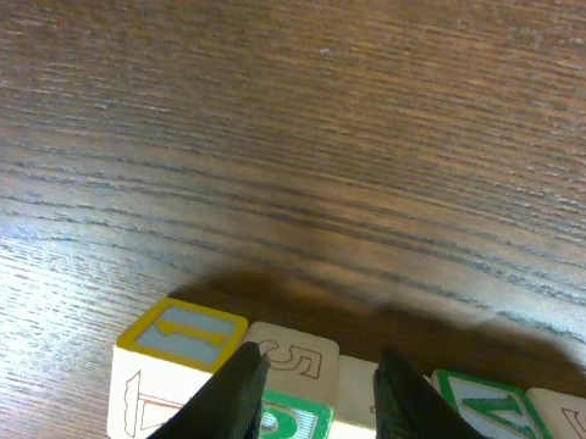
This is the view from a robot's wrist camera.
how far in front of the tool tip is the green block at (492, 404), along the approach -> Approx. 1.1cm
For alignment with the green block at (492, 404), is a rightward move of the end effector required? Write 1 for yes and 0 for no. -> 1
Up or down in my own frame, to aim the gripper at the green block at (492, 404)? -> Down
